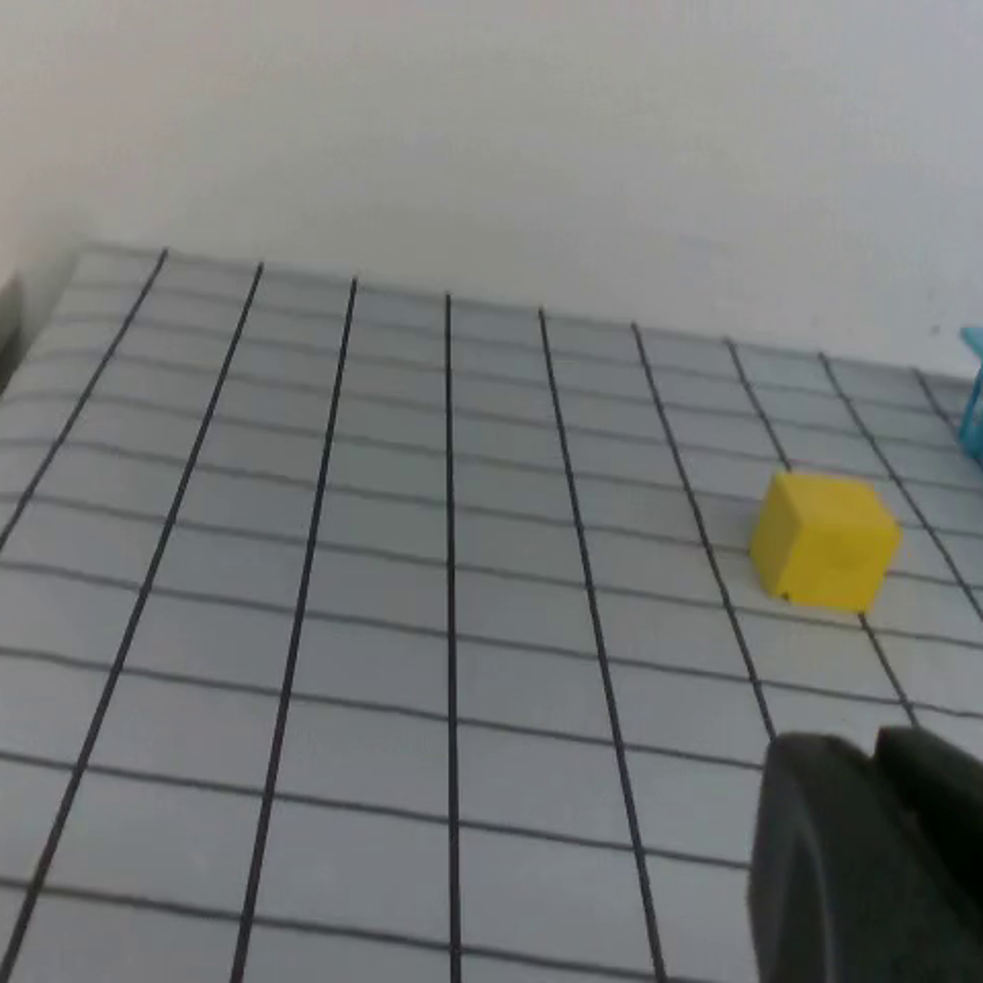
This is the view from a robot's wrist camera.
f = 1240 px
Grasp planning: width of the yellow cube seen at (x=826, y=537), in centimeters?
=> That'd be about 4.7 centimeters.
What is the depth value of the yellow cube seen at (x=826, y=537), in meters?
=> 0.432 meters, roughly.
